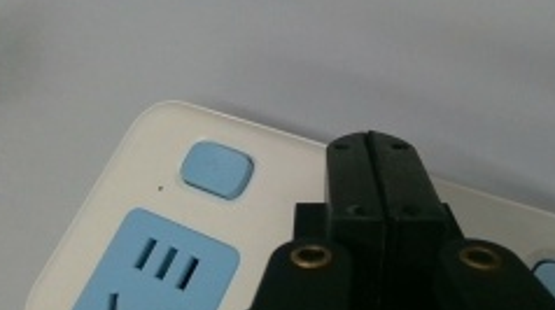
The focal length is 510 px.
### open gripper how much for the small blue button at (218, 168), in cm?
1.2 centimetres

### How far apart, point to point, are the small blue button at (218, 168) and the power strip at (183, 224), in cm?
1.6 centimetres

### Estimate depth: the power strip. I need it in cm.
12.2 centimetres

